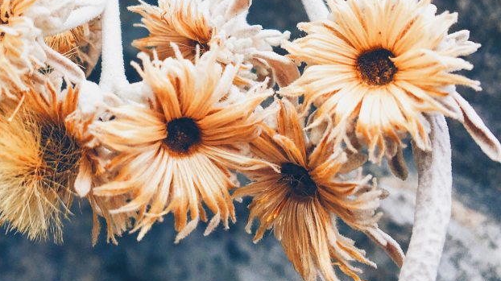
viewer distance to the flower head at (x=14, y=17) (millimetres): 118
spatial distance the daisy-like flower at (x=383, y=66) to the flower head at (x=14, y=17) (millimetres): 49
